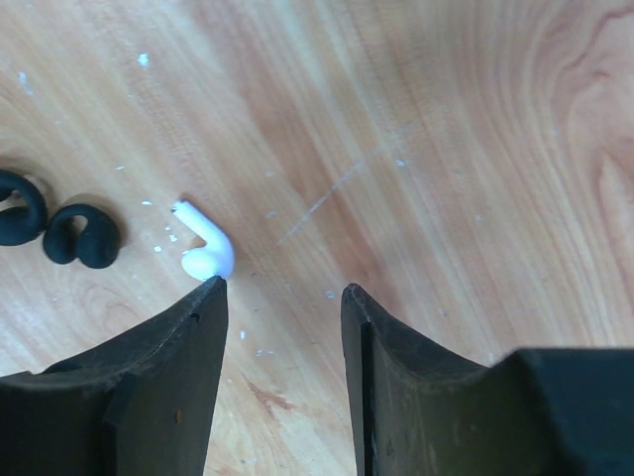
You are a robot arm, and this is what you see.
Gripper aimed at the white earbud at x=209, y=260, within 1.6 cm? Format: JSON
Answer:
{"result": false}
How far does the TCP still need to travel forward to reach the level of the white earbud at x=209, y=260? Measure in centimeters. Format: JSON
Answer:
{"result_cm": 1.0}
